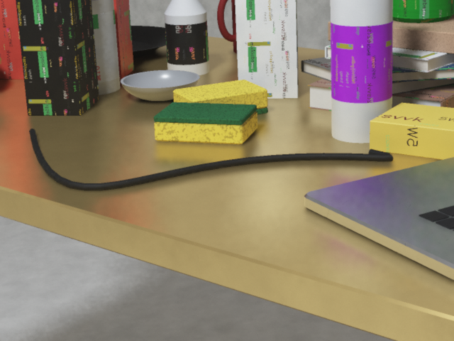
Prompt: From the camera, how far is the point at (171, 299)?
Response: 232.7 cm

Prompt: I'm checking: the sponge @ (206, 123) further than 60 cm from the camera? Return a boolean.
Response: true

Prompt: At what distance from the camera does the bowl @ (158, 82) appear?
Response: 125.9 cm

